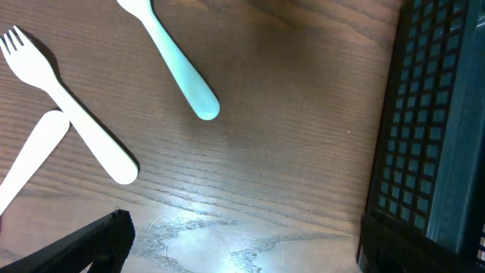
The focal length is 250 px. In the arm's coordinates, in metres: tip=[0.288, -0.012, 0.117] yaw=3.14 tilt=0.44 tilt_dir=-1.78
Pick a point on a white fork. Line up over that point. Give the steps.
White fork: at (27, 61)
Where the gripper would land: (229, 170)
Gap right in the picture ≈ -0.166 m
Gap up in the picture ≈ 0.091 m
Picture right, in the arm's axes = (cos(yaw), sin(yaw)) = (cos(3.14), sin(3.14)) = (-1.000, 0.002)
Picture up, in the arm's axes = (-sin(yaw), cos(yaw)) = (-0.002, -1.000)
Move = gap right × picture right + gap up × picture up = -0.166 × (-1.000, 0.002) + 0.091 × (-0.002, -1.000) = (0.166, -0.091) m
Target = tip + move = (0.288, -0.012) + (0.166, -0.091) = (0.454, -0.103) m
Length of the move = √(0.166² + (-0.091)²) = 0.189 m
Lined up to begin with (within 0.02 m)? 0.189 ≥ 0.02, so no
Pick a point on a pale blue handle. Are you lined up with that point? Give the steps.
Pale blue handle: at (201, 98)
Where the gripper would land: (229, 170)
Gap right in the picture ≈ -0.025 m
Gap up in the picture ≈ 0.064 m
Picture right, in the arm's axes = (cos(yaw), sin(yaw)) = (cos(3.14), sin(3.14)) = (-1.000, 0.002)
Picture up, in the arm's axes = (-sin(yaw), cos(yaw)) = (-0.002, -1.000)
Move = gap right × picture right + gap up × picture up = -0.025 × (-1.000, 0.002) + 0.064 × (-0.002, -1.000) = (0.025, -0.064) m
Target = tip + move = (0.288, -0.012) + (0.025, -0.064) = (0.313, -0.076) m
Length of the move = √(0.025² + (-0.064)²) = 0.069 m
Lined up (within 0.02 m)? 0.069 ≥ 0.02, so no
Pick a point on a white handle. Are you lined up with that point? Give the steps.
White handle: at (49, 131)
Where the gripper would land: (229, 170)
Gap right in the picture ≈ -0.153 m
Gap up in the picture ≈ 0.034 m
Picture right, in the arm's axes = (cos(yaw), sin(yaw)) = (cos(3.14), sin(3.14)) = (-1.000, 0.002)
Picture up, in the arm's axes = (-sin(yaw), cos(yaw)) = (-0.002, -1.000)
Move = gap right × picture right + gap up × picture up = -0.153 × (-1.000, 0.002) + 0.034 × (-0.002, -1.000) = (0.153, -0.034) m
Target = tip + move = (0.288, -0.012) + (0.153, -0.034) = (0.441, -0.046) m
Length of the move = √(0.153² + (-0.034)²) = 0.157 m
Lined up (within 0.02 m)? 0.157 ≥ 0.02, so no
